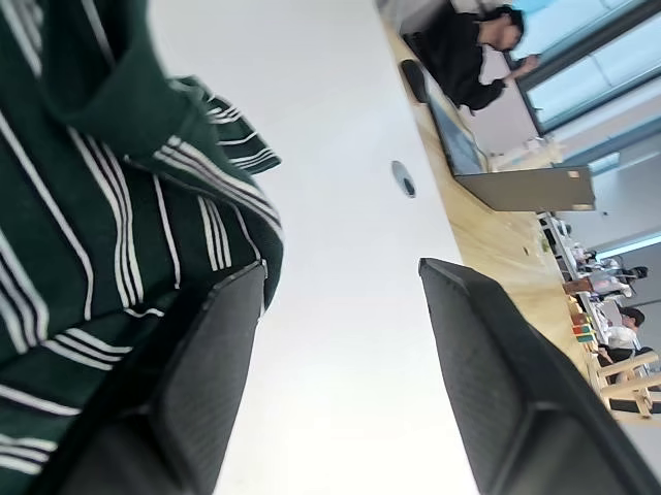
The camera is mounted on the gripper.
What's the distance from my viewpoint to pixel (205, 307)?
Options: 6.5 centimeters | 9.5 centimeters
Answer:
6.5 centimeters
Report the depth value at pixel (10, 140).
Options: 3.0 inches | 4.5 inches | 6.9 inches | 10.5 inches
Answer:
4.5 inches
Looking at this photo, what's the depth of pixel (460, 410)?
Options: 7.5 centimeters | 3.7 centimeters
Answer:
7.5 centimeters
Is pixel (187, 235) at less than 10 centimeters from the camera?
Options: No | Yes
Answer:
No
